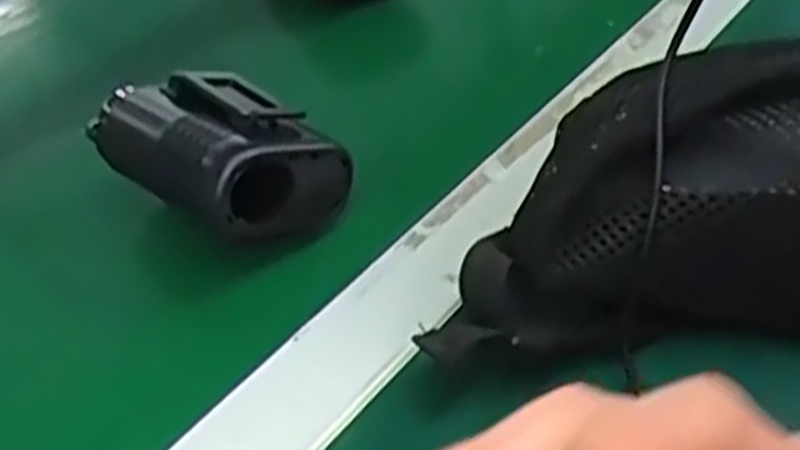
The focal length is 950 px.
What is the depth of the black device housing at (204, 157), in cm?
38.1
